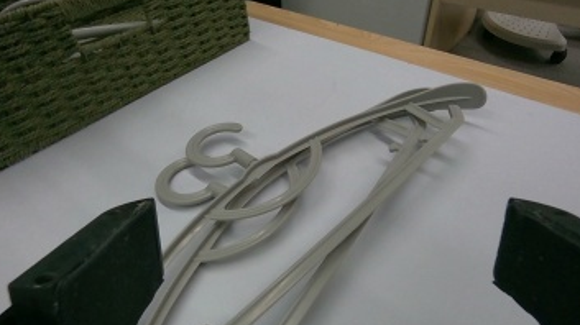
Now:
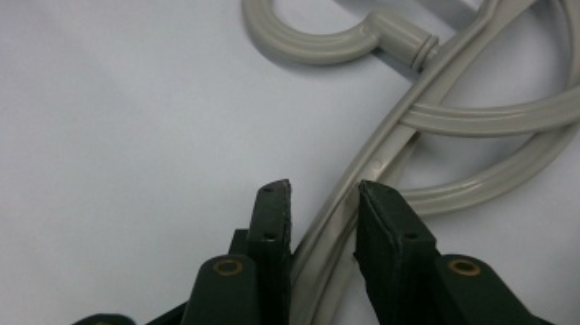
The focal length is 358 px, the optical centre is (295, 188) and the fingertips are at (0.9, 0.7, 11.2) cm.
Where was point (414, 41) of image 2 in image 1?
[223, 191]
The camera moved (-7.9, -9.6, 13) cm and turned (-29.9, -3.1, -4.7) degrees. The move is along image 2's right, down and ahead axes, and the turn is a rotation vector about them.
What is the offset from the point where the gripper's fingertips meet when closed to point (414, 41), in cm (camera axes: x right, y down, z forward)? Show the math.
In image 1: (223, 191)
Lens distortion: small
With the camera's turn undone = (223, 191) rotated by (29.9, 3.1, 4.7) degrees = (243, -19)
Shift in x = 243 - 414 = -171 px
Pixels from centre = 243 - 295 = -52 px
Depth = (focal length * move right - pixels from centre * move ahead) / shift = (358 * (-7.9) - (-52) * 13) / (-171) = (-2828.2 - (-676)) / (-171) = -2152.2 / (-171) = 12.6 cm
Right of the camera = (x - centre x) * depth / focal length = (414 - 295) * 12.6 / 358 = 4.2 cm
Down from the camera = (y - centre y) * depth / focal length = (41 - 188) * 12.6 / 358 = -5.2 cm
Offset = (right, down, depth) - fingertips = (4.2, -5.2, 12.6) - (0.9, 0.7, 11.2) = (3.3, -5.9, 1.4) cm
Would the fingertips close on that exact spot? no
